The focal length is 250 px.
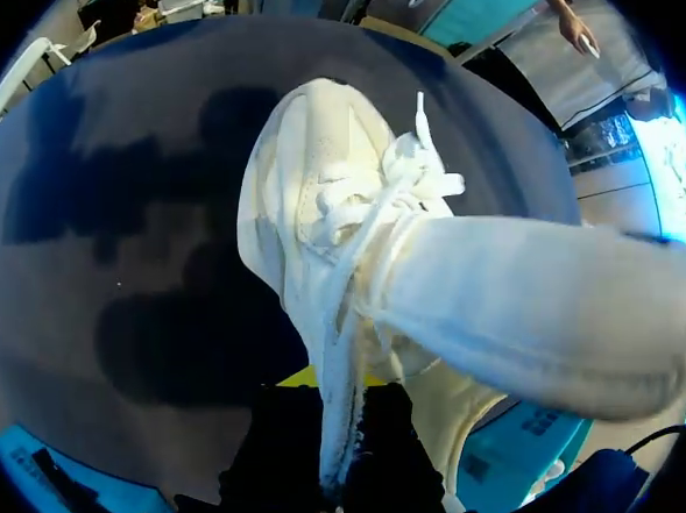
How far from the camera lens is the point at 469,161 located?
292 millimetres

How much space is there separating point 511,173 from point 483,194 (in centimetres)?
11.5

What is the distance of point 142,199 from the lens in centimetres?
16.3

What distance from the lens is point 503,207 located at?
306 millimetres

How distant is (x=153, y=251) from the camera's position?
164 mm

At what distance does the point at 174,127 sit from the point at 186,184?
2.83 inches

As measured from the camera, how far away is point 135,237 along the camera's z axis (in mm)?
159

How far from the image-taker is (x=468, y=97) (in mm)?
324

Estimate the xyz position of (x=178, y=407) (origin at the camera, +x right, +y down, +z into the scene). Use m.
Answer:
(-0.146, 0.135, 0.153)

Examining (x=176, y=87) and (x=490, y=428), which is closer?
(x=176, y=87)

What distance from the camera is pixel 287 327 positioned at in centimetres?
19.5

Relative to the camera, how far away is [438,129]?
0.279 meters

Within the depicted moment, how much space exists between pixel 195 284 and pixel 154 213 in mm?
76

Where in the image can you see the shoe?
(325,204)

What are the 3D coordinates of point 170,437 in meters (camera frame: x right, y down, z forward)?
(-0.164, 0.174, 0.143)

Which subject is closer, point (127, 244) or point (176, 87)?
point (127, 244)

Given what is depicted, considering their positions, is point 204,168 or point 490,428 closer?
point 204,168

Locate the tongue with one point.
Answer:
(534, 313)

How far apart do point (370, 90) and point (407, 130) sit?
0.070m
